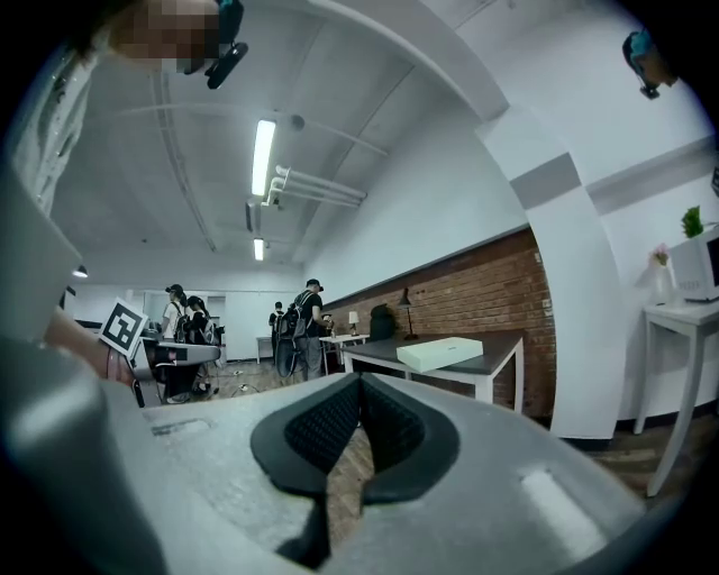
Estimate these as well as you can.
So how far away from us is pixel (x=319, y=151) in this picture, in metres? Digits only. 2.008
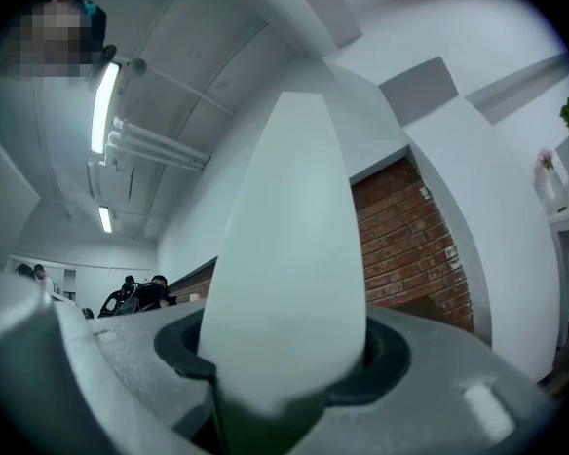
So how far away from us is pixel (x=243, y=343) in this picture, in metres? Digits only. 0.060
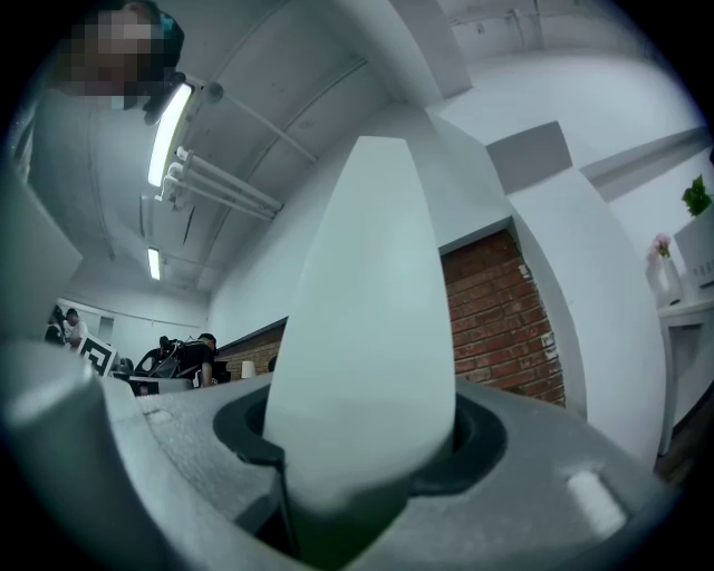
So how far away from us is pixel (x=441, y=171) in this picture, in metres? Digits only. 0.751
